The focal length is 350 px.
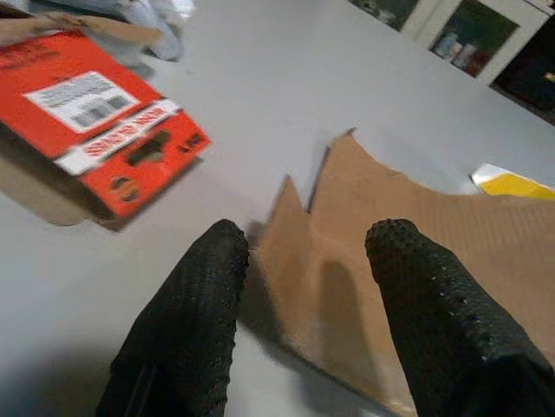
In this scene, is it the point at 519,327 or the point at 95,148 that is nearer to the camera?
the point at 519,327

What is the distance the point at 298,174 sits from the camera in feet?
0.55

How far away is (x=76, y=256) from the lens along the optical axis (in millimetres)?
95

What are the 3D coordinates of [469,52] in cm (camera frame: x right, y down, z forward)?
(67.6, -55.0, 123.4)

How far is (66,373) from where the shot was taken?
75 millimetres

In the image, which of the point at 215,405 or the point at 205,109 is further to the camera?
the point at 205,109

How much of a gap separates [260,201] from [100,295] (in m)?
0.07

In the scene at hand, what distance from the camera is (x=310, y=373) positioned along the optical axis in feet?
0.33

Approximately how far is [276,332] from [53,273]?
0.06 m

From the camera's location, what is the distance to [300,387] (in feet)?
0.32

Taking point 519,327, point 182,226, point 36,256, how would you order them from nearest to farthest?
point 519,327 < point 36,256 < point 182,226

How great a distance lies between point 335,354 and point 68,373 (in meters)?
0.07

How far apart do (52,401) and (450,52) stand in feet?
4.84

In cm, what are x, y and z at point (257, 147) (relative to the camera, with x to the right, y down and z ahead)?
(-1.0, -2.9, 16.8)

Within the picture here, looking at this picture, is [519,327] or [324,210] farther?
[324,210]

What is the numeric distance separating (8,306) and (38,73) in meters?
0.07

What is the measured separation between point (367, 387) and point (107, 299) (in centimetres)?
7.7

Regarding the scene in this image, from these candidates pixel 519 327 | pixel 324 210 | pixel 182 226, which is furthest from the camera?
pixel 324 210

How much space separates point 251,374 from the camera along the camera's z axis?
3.59 inches

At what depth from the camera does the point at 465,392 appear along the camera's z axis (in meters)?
0.06

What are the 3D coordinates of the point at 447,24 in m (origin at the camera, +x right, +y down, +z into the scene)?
(0.576, -0.626, 1.192)

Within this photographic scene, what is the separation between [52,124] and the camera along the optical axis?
0.10m

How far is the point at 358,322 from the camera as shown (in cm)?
11.6
